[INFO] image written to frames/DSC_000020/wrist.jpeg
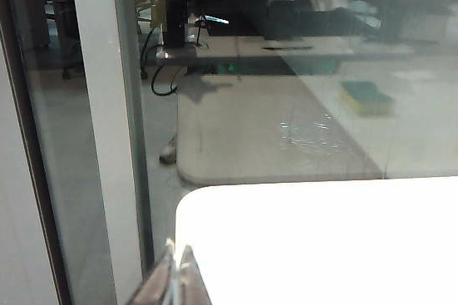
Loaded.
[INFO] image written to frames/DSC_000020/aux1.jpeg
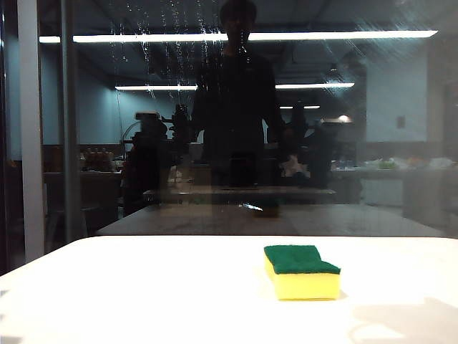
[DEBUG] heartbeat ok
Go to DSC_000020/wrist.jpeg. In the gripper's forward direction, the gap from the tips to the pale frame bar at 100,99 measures 247 mm.
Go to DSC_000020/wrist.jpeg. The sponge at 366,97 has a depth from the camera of 463 mm.
